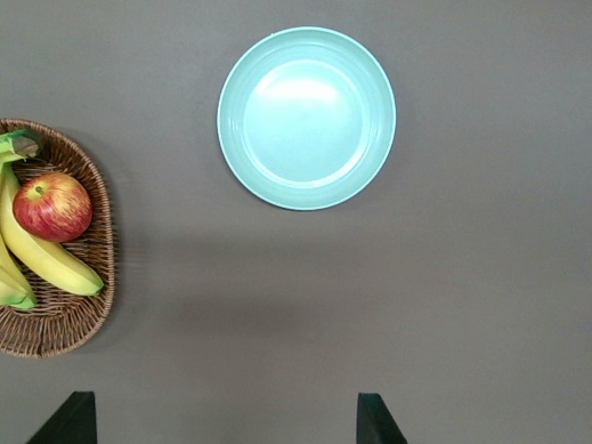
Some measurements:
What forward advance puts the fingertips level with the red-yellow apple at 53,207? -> Approx. 11.7 in
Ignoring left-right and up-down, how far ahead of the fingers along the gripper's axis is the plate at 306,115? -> Approx. 14.0 in
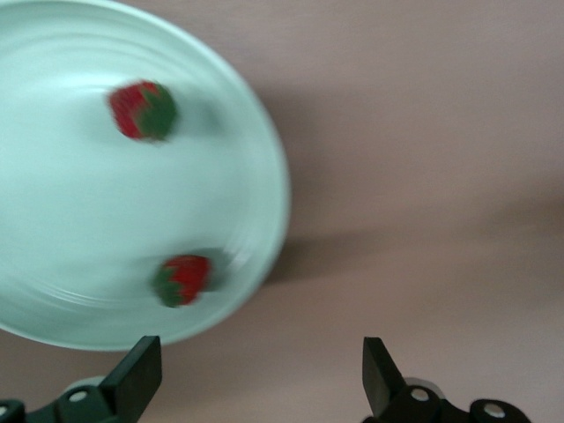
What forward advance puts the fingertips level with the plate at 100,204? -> Approx. 1.7 in
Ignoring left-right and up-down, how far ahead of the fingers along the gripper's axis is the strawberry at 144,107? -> Approx. 0.5 in
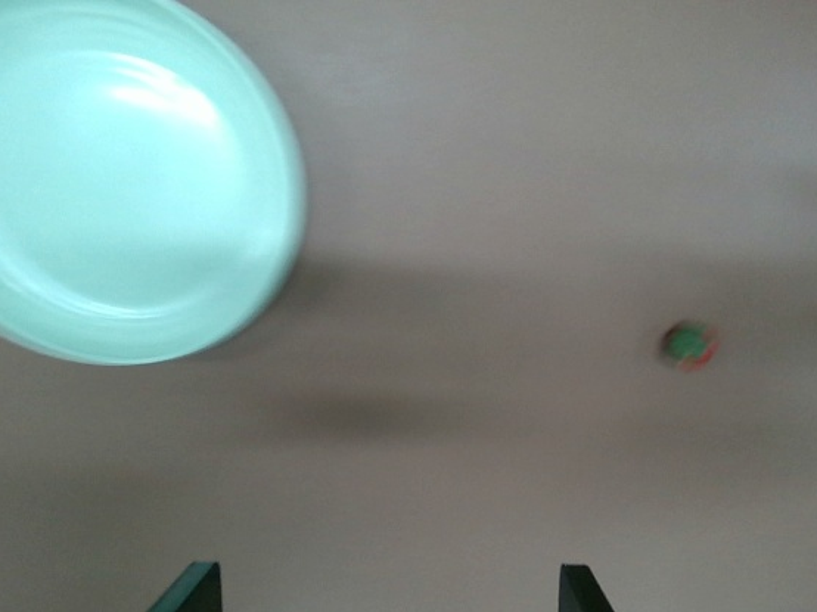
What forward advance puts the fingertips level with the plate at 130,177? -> Approx. 6.6 in
